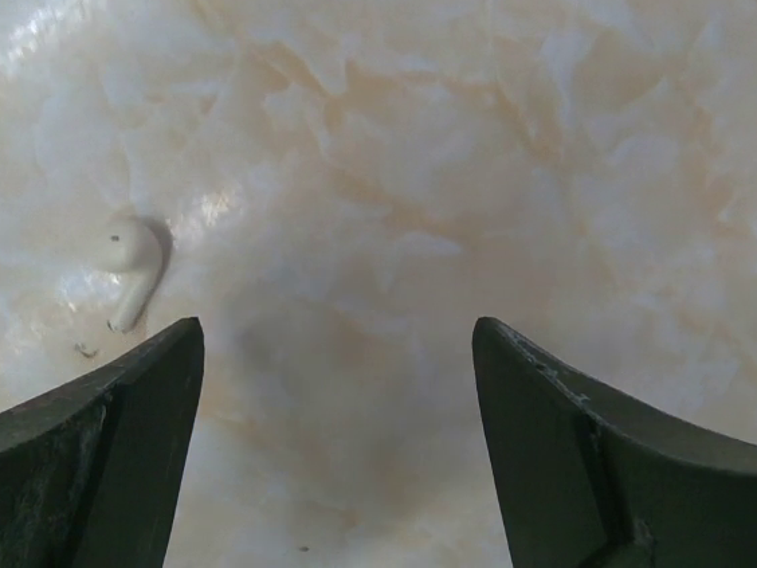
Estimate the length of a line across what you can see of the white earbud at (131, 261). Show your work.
Physical size ≈ 3.2 cm
Endpoints: (131, 219), (131, 329)
Size in the image = 329 - 219 = 110 px
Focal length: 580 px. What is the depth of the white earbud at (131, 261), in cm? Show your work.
Depth = focal length * physical size / size in the image = 580 * 3.2 / 110 = 16.9 cm
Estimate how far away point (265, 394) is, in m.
0.170
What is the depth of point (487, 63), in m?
0.164
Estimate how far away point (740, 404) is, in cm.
17.6
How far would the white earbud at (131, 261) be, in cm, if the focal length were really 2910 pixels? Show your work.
Depth = focal length * physical size / size in the image = 2910 * 3.2 / 110 = 84.7 cm
